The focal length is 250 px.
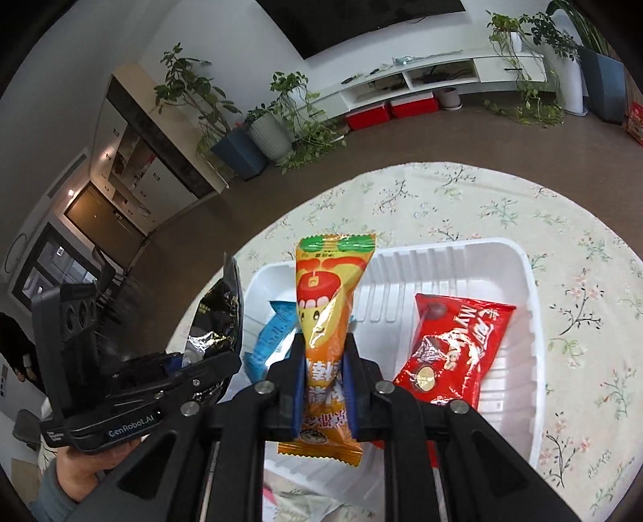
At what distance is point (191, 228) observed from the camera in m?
2.537

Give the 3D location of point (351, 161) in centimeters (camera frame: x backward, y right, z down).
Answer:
(-145.2, 18.5, -75.1)

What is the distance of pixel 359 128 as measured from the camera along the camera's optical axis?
5.566 feet

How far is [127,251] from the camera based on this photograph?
12.169 ft

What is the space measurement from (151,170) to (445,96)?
141.99 inches

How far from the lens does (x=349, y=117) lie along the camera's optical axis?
162.7cm

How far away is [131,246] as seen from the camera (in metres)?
3.810

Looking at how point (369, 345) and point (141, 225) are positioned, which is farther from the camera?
point (141, 225)

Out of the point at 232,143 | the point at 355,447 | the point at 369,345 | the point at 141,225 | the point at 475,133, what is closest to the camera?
the point at 355,447

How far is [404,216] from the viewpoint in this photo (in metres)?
0.247

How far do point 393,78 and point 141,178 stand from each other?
3667 mm

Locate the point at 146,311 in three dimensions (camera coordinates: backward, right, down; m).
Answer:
(-2.050, -1.815, 0.345)

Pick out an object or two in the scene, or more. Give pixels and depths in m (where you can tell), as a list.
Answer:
- orange packet (330, 321): 0.097 m
- floral bench (582, 281)

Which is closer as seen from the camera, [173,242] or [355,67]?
[355,67]

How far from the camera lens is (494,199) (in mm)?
198

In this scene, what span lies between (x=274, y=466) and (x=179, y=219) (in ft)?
12.729

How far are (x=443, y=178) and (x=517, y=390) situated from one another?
239mm

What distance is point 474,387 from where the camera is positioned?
4.15 inches
